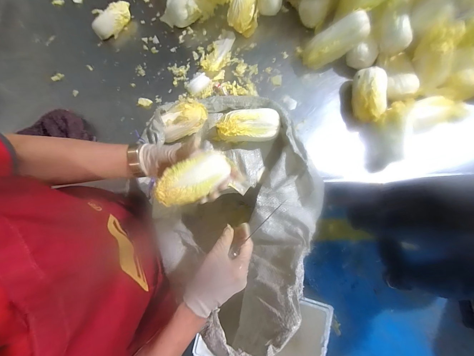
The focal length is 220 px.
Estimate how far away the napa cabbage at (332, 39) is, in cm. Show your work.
Edges: (302, 63), (369, 18)
Physical span ≈ 20.3 cm
Apparent span = √((369 − 302)² + (63 − 18)²) = 81 px
Depth = focal length × physical span ÷ apparent span = 220 × 20.3 ÷ 81 = 55.1 cm
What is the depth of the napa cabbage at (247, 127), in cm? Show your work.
Edges: (215, 126), (280, 124)
Physical span ≈ 16.0 cm
Apparent span = √((280 − 215)² + (126 − 124)²) = 65 px
Depth = focal length × physical span ÷ apparent span = 220 × 16.0 ÷ 65 = 54.2 cm
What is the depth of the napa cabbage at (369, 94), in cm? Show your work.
Edges: (369, 67), (369, 122)
Physical span ≈ 13.7 cm
Apparent span = 122 − 67 = 55 px
Depth = focal length × physical span ÷ apparent span = 220 × 13.7 ÷ 55 = 54.8 cm
